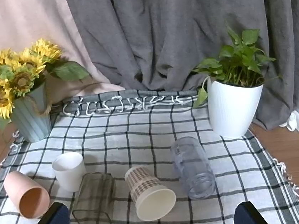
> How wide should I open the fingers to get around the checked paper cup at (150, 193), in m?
0.062 m
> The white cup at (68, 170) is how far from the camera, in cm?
39.3 cm
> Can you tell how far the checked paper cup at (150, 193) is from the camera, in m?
0.345 m
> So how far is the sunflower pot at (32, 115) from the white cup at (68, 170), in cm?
24.1 cm
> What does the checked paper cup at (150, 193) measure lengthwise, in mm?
102 mm
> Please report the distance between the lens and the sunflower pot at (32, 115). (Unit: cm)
52.4 cm
